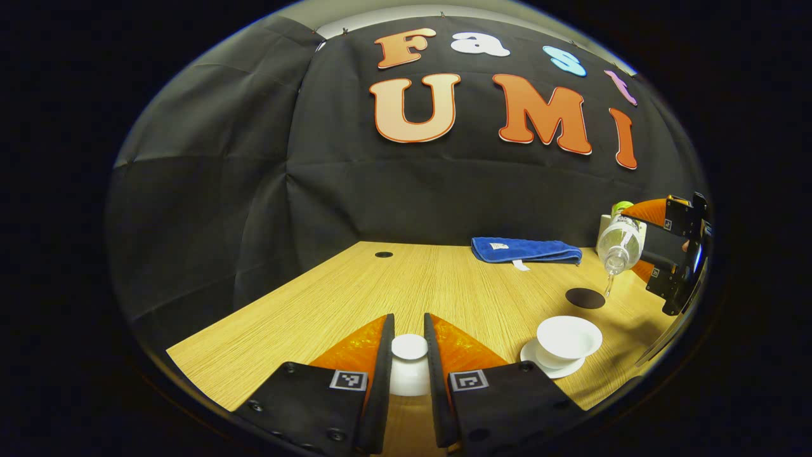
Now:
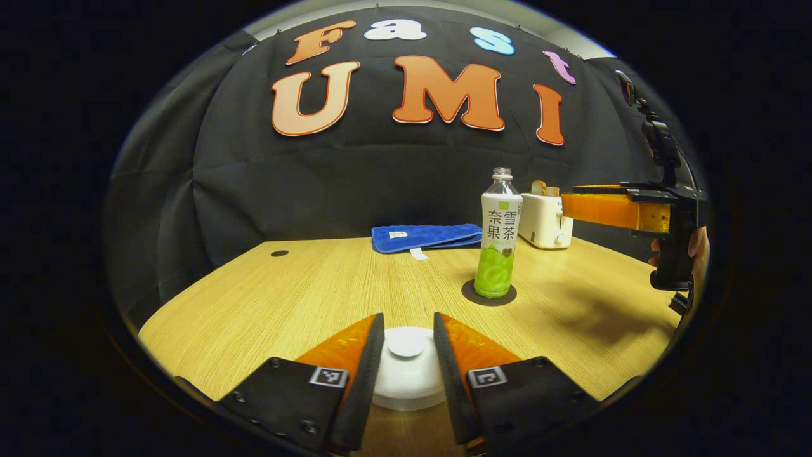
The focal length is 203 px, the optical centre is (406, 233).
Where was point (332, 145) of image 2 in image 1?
[441, 155]
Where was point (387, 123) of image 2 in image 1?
[492, 140]
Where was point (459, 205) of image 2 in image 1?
[550, 223]
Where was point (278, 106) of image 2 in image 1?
[380, 111]
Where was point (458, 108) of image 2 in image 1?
[554, 131]
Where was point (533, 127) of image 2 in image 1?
[613, 152]
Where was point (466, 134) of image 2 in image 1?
[560, 156]
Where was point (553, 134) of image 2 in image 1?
[628, 158]
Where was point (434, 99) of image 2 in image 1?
[533, 121]
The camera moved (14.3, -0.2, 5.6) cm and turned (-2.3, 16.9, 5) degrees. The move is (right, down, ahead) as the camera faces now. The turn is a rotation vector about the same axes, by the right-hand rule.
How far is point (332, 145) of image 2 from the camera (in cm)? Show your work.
In image 1: (441, 155)
Lens distortion: too large to triangulate
Depth by eye ~ 54.4 cm
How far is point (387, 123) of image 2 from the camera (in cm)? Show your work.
In image 1: (492, 140)
Lens distortion: too large to triangulate
Depth by eye ~ 53.5 cm
